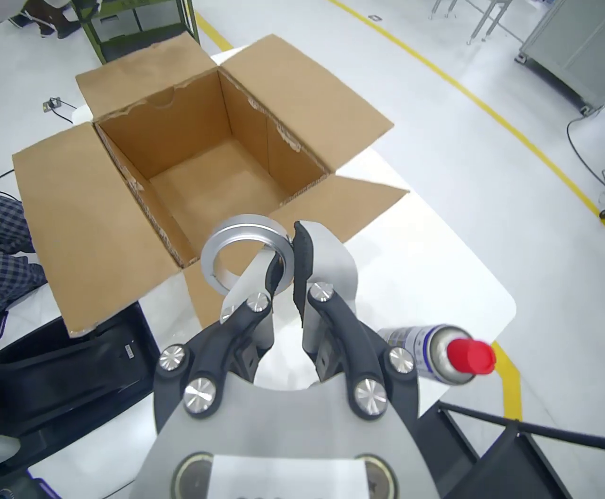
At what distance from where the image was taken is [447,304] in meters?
0.409

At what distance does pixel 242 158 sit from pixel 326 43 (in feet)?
6.923

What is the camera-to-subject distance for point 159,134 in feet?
1.390

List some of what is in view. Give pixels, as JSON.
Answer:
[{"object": "metal ring", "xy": [246, 227]}]

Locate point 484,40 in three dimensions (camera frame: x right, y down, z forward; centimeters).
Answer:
(217.1, -222.6, 217.2)

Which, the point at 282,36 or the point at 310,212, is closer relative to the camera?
the point at 310,212

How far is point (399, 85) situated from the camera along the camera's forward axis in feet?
5.564

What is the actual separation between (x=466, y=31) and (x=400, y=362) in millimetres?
3773

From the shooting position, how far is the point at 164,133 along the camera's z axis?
16.81 inches

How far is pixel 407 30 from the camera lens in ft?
6.889

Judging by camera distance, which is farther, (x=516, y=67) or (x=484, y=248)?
(x=516, y=67)

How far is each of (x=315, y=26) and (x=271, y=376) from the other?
2.763 metres

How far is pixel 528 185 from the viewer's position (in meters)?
1.367

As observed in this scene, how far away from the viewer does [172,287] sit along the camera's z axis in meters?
0.408

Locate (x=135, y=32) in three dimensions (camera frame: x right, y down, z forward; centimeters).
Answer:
(-100.6, -138.4, 138.1)

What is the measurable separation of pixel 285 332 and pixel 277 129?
339mm

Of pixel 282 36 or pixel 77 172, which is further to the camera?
pixel 282 36

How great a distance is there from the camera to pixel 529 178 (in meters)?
1.393
